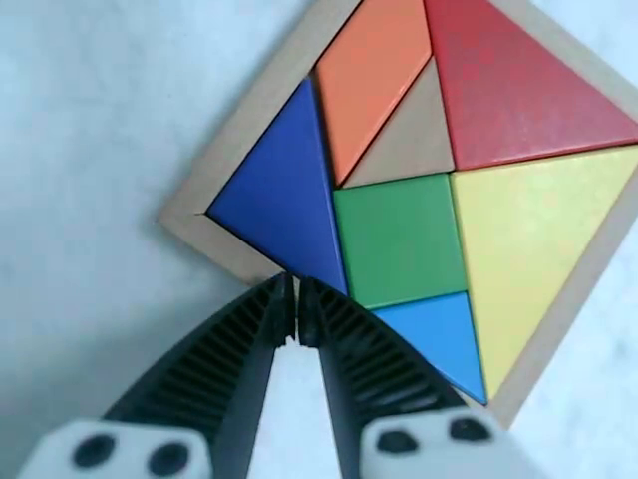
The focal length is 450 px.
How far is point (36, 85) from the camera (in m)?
0.12
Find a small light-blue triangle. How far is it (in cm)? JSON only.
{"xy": [437, 324], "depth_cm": 13.1}
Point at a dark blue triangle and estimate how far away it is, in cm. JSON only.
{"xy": [275, 202], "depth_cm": 12.8}
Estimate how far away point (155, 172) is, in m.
0.13
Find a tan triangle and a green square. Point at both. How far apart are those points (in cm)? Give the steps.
Tan triangle: at (411, 147), depth ≈ 13.0 cm
Green square: at (397, 225), depth ≈ 13.1 cm
Offset across the image ≈ 2.3 cm
Depth offset = 13.1 − 13.0 = 0.1 cm
Straight-line distance = √(offset across the image² + depth offset²) = √(2.3² + 0.1²) = 2.3 cm
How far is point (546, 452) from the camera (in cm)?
13.8
